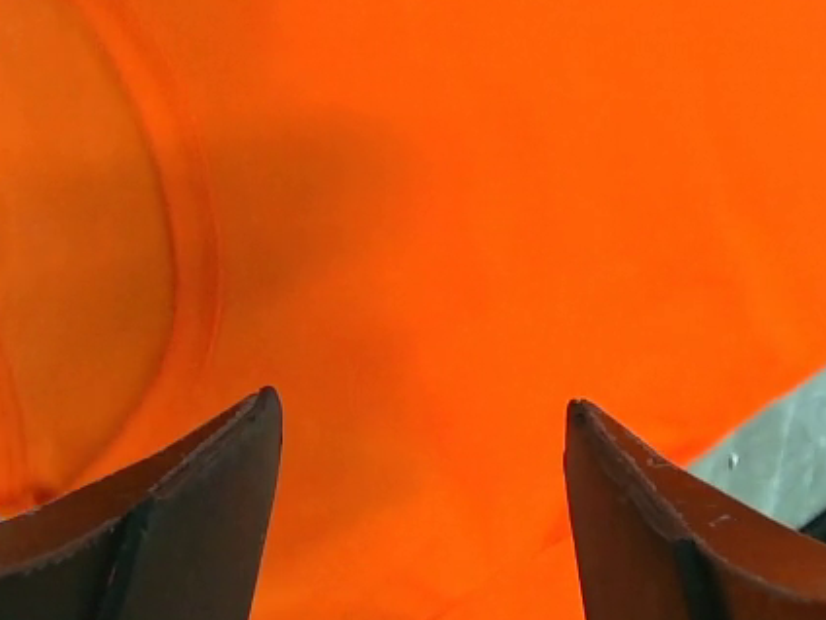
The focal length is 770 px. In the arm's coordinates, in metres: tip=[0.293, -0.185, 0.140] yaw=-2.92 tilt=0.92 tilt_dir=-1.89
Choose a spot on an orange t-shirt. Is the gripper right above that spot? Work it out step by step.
Orange t-shirt: at (571, 143)
Going straight down, the gripper lands at: (226, 333)
Offset right in the picture: about 0.147 m
Offset up in the picture: about 0.070 m
Picture right, in the arm's axes = (cos(yaw), sin(yaw)) = (cos(-2.92), sin(-2.92)) = (-0.976, -0.220)
Picture up, in the arm's axes = (-sin(yaw), cos(yaw)) = (0.220, -0.976)
Move = offset right * picture right + offset up * picture up = 0.147 * (-0.976, -0.220) + 0.070 * (0.220, -0.976) = (-0.128, -0.101) m
New position = tip + move = (0.293, -0.185) + (-0.128, -0.101) = (0.165, -0.286) m
Length of the move = sqrt((-0.128)^2 + (-0.101)^2) = 0.163 m
Lined up (within 0.02 m)? 0.163 >= 0.02, so no
